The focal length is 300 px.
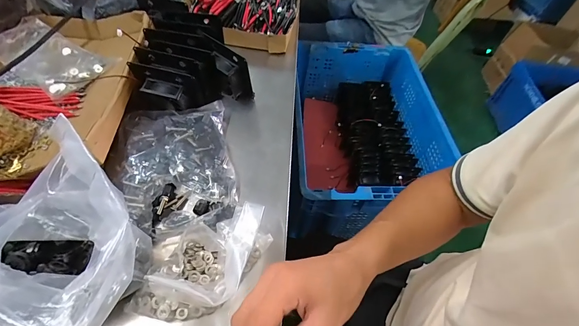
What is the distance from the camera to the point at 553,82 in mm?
1399

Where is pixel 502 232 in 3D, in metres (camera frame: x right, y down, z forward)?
(0.220, 0.071, 0.309)

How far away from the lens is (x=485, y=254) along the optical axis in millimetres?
320

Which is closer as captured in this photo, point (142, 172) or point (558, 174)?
point (558, 174)

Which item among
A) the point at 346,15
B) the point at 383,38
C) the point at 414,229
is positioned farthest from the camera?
the point at 346,15

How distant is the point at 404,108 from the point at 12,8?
37.51 inches

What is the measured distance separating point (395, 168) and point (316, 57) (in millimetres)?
455

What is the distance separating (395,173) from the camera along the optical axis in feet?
2.71

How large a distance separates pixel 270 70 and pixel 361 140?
401 millimetres

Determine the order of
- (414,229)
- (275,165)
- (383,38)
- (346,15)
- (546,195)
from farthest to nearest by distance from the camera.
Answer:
1. (346,15)
2. (383,38)
3. (275,165)
4. (414,229)
5. (546,195)

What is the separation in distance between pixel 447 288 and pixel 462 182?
0.442 ft

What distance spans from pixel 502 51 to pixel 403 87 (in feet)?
3.57

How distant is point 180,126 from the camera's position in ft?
1.45

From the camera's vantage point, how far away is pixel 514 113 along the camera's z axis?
1.42 meters

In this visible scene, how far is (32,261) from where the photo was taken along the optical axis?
27.9cm

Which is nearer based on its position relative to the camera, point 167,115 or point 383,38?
point 167,115

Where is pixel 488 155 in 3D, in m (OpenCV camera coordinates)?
(0.228, -0.008, 0.341)

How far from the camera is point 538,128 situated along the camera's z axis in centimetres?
28.0

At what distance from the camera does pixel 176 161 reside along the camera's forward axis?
39.7cm

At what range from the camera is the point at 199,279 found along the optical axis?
0.32m

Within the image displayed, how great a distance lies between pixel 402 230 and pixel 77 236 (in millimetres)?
338

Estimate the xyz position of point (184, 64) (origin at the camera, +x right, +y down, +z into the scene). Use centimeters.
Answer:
(-15.3, -14.4, 43.7)
